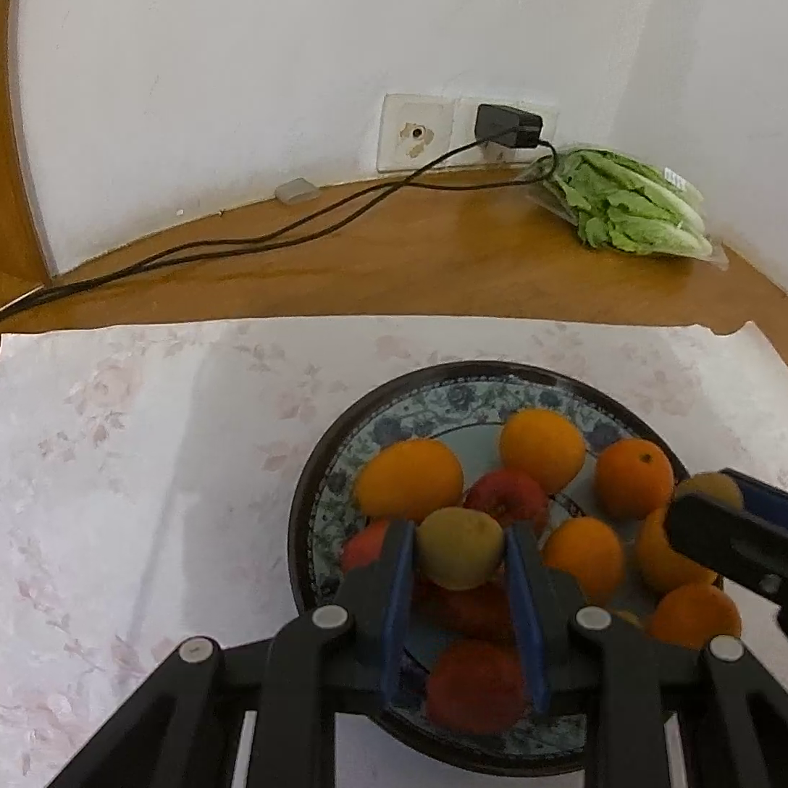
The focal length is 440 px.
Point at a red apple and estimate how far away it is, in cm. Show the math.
Location: (511, 497)
Edges: (478, 480), (547, 519)
Size in pixels = √((547 − 478)² + (519 − 480)²) = 79 px
Actual size ≈ 2.8 cm
Depth = focal length × actual size ÷ size in pixels = 440 × 2.8 ÷ 79 = 15.6 cm
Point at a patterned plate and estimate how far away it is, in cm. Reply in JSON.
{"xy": [459, 403], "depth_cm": 20.5}
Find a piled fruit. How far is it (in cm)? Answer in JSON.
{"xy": [475, 694], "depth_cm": 10.6}
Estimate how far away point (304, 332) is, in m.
0.243
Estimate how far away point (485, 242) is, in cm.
35.3
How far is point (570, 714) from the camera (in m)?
0.068
